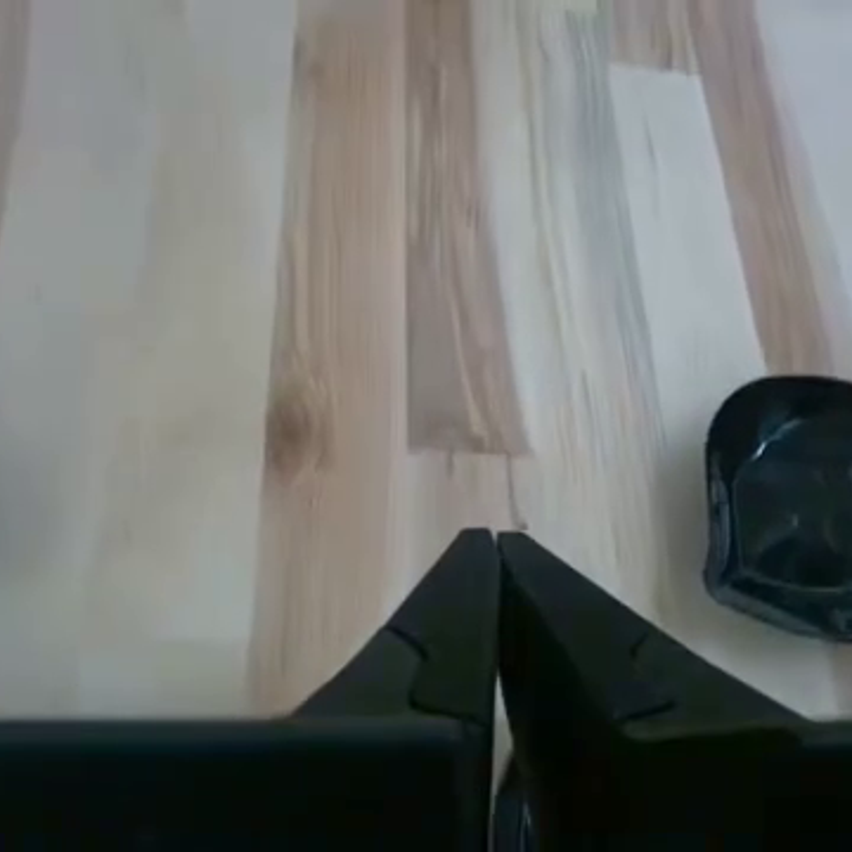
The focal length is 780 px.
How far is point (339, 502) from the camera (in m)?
0.216
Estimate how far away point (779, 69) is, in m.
0.341
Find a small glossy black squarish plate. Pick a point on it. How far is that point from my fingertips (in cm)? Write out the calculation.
Where the fingertips would meet: at (496, 561), depth: about 10.9 cm
Small glossy black squarish plate: at (843, 554), depth: about 22.6 cm
Forward = object depth - fingertip depth = 22.6 - 10.9 = 11.7 cm
Right of the fingertips: about 11.4 cm
Down from the fingertips: about 1.8 cm
Distance = sqrt(forward^2 + right^2 + down^2) = sqrt(11.7^2 + 11.4^2 + 1.8^2) = 16.4 cm
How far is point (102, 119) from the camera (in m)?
0.259
